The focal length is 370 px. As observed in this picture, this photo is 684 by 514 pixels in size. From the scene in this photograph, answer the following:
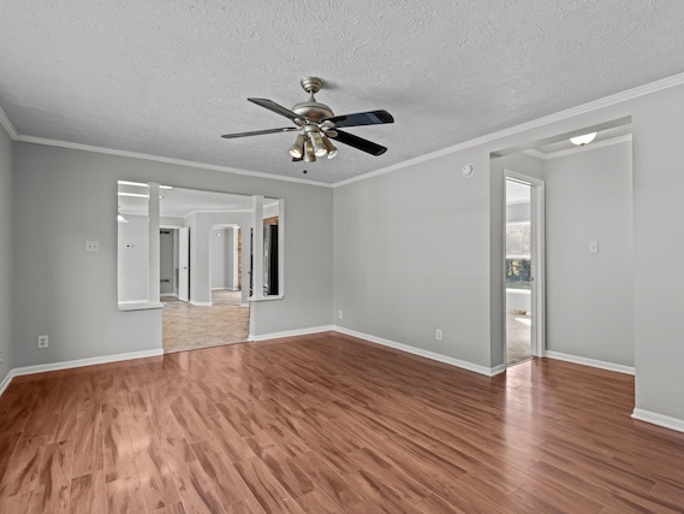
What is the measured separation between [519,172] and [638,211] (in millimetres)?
1634

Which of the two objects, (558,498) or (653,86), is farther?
(653,86)

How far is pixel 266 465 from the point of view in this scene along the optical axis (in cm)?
216

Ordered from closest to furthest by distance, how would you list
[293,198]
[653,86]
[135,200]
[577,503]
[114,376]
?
[577,503] → [653,86] → [114,376] → [293,198] → [135,200]

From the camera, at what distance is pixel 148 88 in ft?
8.97

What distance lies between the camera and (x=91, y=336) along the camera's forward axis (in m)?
4.16

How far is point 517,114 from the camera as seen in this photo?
3257 millimetres

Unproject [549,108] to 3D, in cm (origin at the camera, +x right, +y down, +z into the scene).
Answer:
(175, -125, 312)

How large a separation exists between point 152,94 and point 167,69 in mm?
484

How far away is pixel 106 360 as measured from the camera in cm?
424

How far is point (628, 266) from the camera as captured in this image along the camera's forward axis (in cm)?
390

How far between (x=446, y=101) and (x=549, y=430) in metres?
2.59

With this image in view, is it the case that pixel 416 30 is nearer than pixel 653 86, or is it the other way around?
pixel 416 30

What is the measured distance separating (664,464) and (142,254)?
10.1 meters

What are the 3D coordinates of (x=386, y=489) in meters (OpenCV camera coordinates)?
(0.23, 1.23, 1.95)

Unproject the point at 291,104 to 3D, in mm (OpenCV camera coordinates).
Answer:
(-412, -1242, 2993)

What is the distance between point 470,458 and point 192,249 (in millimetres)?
9100

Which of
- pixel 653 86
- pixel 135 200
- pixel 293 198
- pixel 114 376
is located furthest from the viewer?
pixel 135 200

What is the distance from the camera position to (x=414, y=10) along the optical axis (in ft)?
6.18

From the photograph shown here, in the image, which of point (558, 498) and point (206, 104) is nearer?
point (558, 498)

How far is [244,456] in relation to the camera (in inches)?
88.7

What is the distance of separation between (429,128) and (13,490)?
395 centimetres

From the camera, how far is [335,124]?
2.51m
